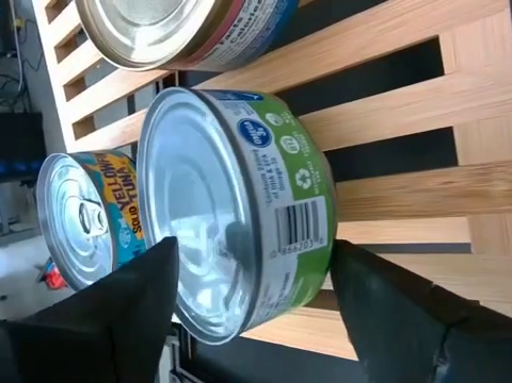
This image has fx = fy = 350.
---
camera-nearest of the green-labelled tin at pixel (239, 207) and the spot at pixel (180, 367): The green-labelled tin at pixel (239, 207)
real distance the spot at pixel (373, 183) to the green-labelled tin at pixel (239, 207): 2.1 inches
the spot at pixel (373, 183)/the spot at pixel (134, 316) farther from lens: The spot at pixel (373, 183)
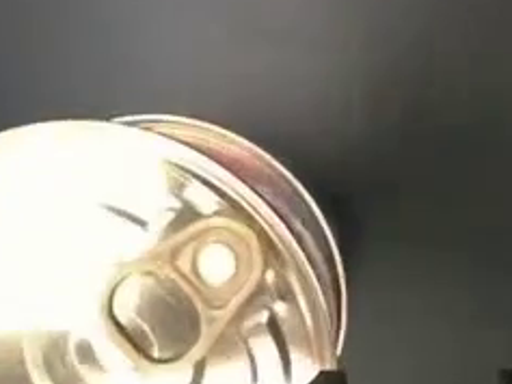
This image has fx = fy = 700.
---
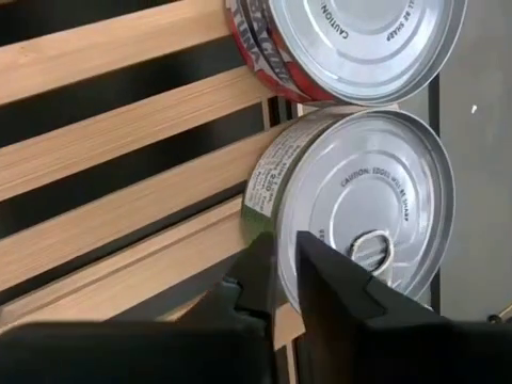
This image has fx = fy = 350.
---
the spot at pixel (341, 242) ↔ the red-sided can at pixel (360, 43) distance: 2.7 inches
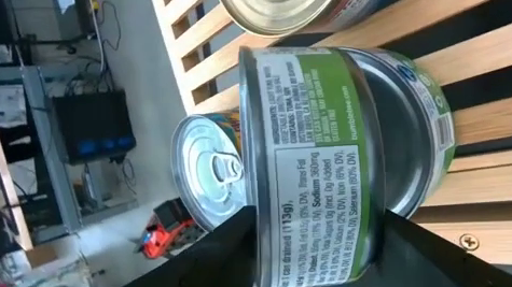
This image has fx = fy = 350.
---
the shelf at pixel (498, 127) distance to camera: 5.2 inches
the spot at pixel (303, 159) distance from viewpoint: 3.6 inches
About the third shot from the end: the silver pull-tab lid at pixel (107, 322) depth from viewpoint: 4.9 inches
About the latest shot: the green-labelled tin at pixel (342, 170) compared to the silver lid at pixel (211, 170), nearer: The green-labelled tin
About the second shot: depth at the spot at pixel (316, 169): 7.8 inches
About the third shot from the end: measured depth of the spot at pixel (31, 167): 4.7 inches
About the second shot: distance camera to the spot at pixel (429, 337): 7.8 inches
